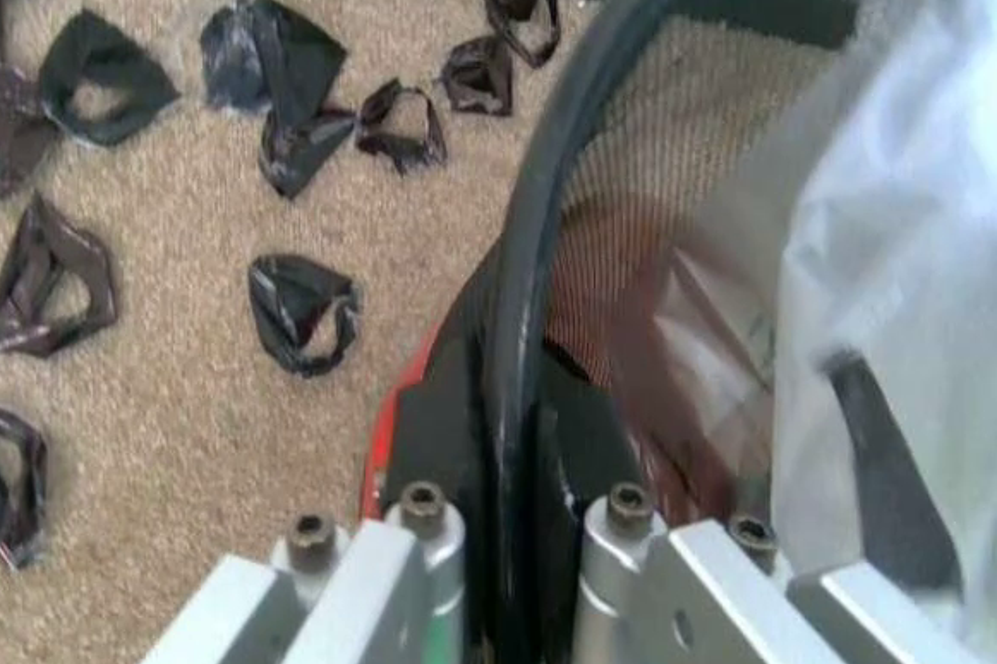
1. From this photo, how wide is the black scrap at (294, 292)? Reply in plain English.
Close to 6.3 centimetres.
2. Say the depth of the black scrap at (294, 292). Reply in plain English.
Roughly 34.7 centimetres.
